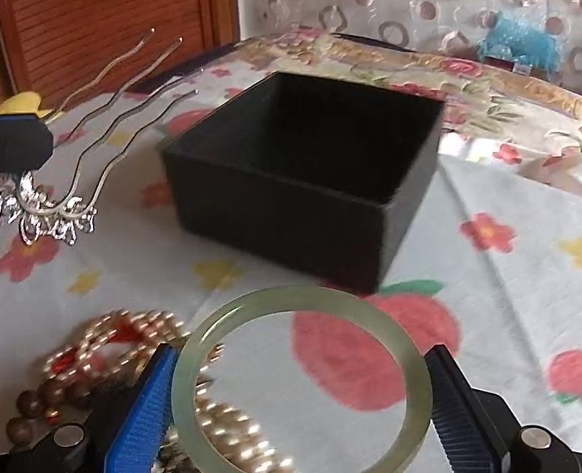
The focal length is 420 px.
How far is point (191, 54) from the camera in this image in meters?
1.245

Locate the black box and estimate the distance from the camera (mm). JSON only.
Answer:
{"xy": [305, 168], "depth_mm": 280}

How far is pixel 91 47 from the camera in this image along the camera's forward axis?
2.954 feet

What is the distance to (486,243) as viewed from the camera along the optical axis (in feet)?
0.753

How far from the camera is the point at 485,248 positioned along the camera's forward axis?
0.743 ft

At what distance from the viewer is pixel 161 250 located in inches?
9.49

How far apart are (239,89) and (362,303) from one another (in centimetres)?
97.5

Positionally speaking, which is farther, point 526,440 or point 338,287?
point 338,287

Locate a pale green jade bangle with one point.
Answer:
(301,398)

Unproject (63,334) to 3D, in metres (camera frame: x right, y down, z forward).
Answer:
(-0.121, 0.051, 0.196)

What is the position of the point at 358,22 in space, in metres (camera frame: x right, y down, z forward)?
(0.334, -1.078, 1.916)

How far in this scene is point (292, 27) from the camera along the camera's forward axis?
82.06 inches

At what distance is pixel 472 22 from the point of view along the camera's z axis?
165.8 cm

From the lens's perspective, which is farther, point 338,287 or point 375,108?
point 375,108

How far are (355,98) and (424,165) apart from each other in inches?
3.21

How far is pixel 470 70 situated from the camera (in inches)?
45.53

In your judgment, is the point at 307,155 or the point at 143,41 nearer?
the point at 307,155

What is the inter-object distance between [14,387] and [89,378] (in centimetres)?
4.9

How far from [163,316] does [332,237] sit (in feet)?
0.297
